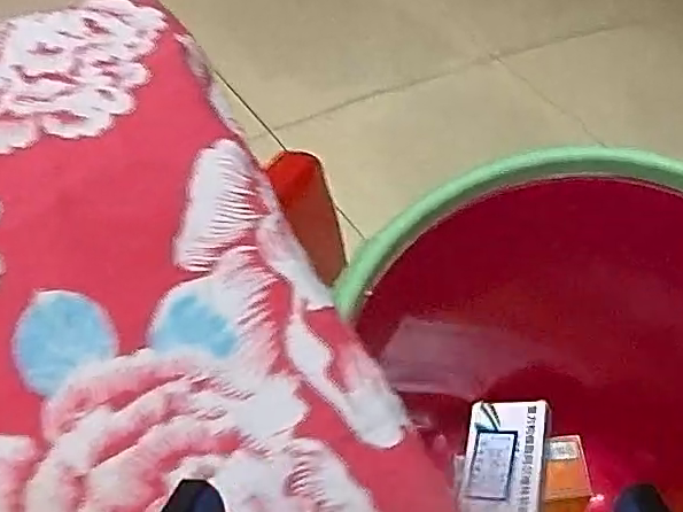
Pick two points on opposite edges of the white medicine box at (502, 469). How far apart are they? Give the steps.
Actual size ≈ 5.5 cm
Endpoints: (458, 466), (544, 472)
Size in the image = √((544 − 458)² + (472 − 466)²) = 86 px
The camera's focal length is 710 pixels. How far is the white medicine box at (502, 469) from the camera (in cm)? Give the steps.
Depth = focal length × actual size / size in the image = 710 × 5.5 / 86 = 45.4 cm
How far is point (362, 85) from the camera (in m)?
1.19
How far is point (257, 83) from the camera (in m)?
1.15
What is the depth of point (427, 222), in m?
0.30
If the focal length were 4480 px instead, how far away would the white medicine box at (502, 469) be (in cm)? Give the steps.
Depth = focal length × actual size / size in the image = 4480 × 5.5 / 86 = 286.5 cm
